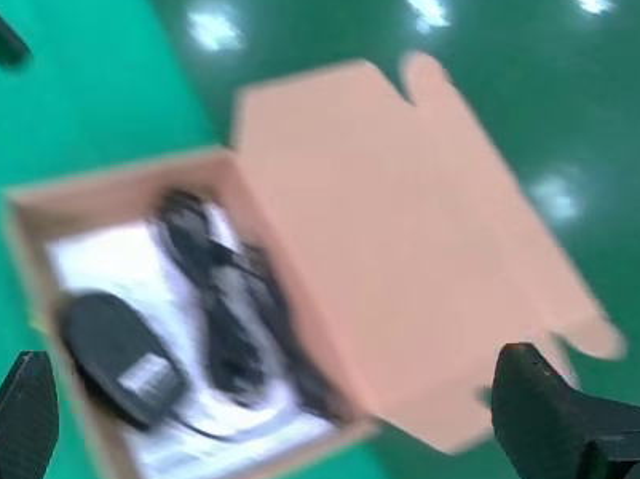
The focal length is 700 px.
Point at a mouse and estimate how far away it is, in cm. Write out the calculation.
Position in the image: (117, 360)
Opposite edges: (72, 295), (164, 421)
Span in pixels = √((164 - 72)² + (421 - 295)²) = 156 px
True span ≈ 10.8 cm
Depth = focal length · true span / span in pixels = 700 · 10.8 / 156 = 48.5 cm
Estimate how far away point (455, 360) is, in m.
0.540
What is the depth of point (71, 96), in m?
0.598
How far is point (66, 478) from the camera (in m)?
0.456
